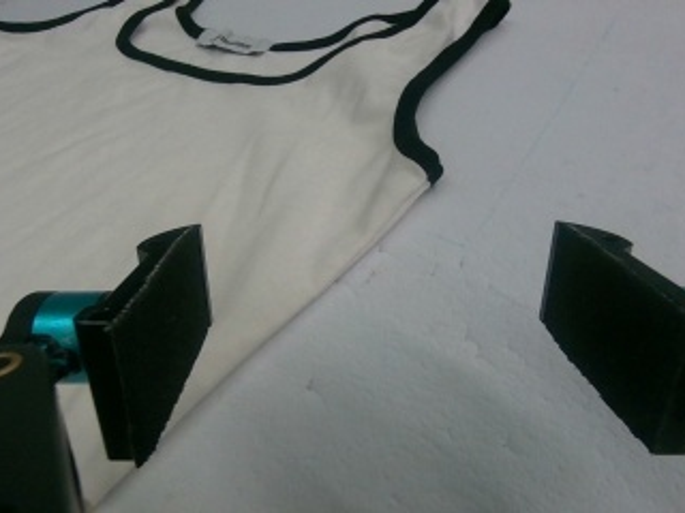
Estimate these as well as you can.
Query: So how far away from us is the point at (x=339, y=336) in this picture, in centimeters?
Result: The point at (x=339, y=336) sits about 13.9cm away.
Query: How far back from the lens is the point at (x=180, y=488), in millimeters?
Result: 113mm, roughly.
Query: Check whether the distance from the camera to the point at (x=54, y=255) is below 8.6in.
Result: yes
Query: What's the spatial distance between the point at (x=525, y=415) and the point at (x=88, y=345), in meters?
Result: 0.103m or so.
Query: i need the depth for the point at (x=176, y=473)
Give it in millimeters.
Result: Roughly 116mm.
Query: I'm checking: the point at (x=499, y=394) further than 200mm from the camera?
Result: no
